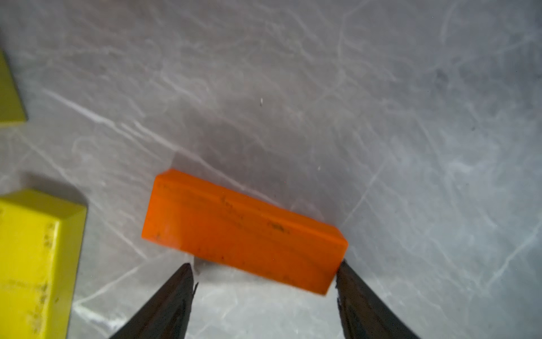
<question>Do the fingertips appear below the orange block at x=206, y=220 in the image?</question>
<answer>yes</answer>
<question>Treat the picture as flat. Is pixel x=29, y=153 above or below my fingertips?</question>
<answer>above</answer>
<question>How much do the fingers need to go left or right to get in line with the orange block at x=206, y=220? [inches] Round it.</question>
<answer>1 in left</answer>
